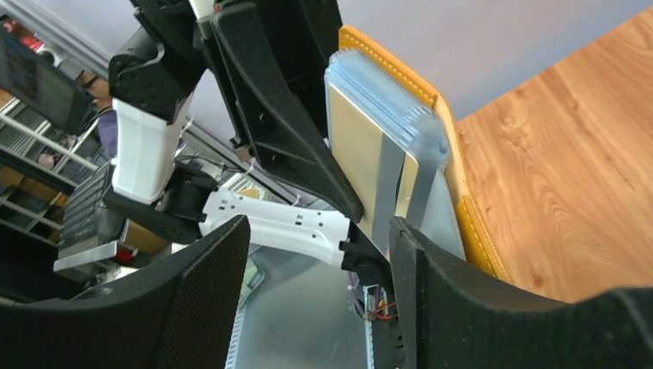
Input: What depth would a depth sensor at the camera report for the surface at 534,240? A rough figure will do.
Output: 47 cm
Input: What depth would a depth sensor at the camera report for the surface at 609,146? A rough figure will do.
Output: 47 cm
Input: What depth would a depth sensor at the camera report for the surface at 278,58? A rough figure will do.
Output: 20 cm
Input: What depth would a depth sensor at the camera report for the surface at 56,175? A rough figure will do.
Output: 388 cm
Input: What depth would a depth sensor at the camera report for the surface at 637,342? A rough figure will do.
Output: 3 cm
